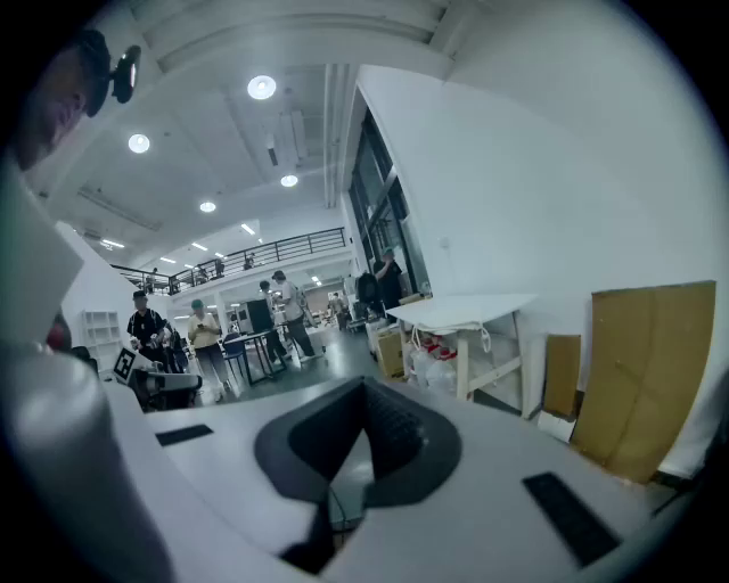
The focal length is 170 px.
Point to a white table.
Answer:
(463, 311)

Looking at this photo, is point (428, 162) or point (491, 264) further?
point (428, 162)

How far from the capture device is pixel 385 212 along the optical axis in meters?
3.575

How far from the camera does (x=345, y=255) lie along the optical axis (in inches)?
266.02

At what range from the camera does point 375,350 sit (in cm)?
227.3

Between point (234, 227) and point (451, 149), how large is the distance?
8476mm

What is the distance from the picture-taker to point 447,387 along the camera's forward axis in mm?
862

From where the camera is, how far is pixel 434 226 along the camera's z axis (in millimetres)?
1611

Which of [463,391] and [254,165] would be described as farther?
[254,165]

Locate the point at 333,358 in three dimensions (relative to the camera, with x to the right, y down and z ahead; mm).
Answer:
(-541, 1202, 2917)

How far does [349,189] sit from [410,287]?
16.973 feet

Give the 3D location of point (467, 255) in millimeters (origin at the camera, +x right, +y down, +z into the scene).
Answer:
(870, -296, 1286)

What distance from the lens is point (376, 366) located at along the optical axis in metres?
2.185

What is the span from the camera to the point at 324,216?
7009 millimetres

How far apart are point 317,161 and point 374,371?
679.4cm

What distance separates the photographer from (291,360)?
125.23 inches

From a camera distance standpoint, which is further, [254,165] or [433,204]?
[254,165]

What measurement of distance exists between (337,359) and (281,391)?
3.582 feet
